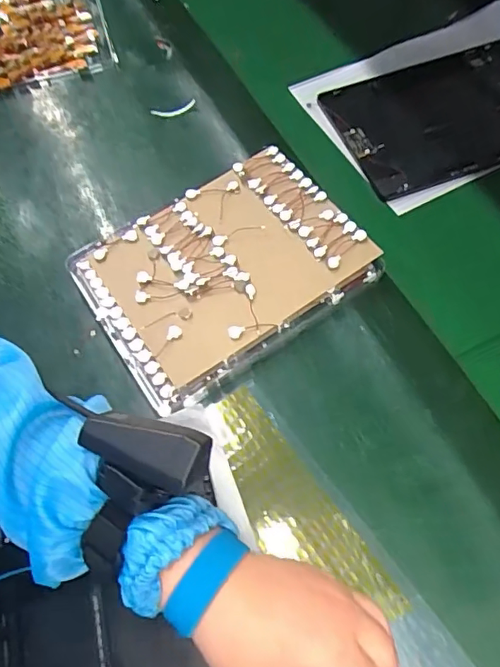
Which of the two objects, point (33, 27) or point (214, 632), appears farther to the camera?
point (33, 27)

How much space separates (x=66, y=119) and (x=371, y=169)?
0.34 m

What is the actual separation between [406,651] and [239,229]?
329 mm

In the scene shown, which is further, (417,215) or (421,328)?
(417,215)

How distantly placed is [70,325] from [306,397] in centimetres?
21.1

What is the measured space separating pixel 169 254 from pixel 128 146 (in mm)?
179

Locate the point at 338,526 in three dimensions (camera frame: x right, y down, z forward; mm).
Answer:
(63, 137, 376)

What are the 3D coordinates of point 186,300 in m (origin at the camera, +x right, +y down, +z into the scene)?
(-0.052, -0.027, 0.432)

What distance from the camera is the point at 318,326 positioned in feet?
1.41

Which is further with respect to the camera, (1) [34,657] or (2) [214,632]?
(1) [34,657]

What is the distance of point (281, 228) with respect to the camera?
452 mm

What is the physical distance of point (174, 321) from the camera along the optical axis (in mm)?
424

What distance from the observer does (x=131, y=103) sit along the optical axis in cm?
59.3

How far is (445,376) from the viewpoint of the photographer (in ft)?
1.37

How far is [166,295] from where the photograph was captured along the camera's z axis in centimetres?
43.5

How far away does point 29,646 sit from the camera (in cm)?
34.0

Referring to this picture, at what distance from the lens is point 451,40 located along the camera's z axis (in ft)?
1.90

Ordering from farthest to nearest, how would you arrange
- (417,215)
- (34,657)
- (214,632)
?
(417,215) → (34,657) → (214,632)

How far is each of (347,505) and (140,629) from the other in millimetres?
160

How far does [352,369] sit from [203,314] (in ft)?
0.42

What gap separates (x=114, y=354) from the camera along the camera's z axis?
0.44 m

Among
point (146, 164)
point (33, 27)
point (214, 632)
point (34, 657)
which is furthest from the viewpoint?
point (33, 27)

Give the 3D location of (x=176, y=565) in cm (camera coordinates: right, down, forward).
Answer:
(-3.9, 12.2, 28.0)
